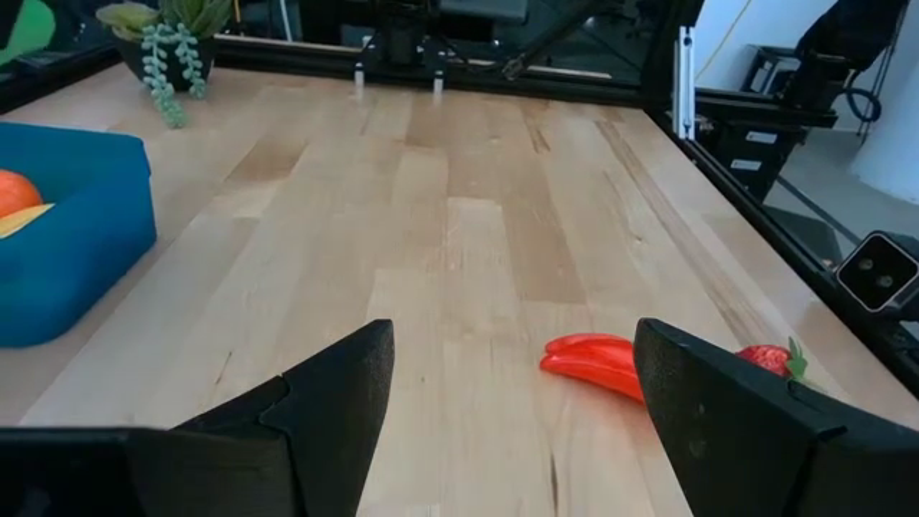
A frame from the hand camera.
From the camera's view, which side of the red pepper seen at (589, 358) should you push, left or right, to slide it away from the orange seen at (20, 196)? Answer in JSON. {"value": "left"}
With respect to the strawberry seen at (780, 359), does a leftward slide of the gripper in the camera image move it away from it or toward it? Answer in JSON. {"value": "away from it"}
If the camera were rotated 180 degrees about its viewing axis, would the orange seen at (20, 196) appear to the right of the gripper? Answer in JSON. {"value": "yes"}
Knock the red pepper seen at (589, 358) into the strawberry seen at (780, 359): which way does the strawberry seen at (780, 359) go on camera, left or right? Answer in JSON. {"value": "right"}
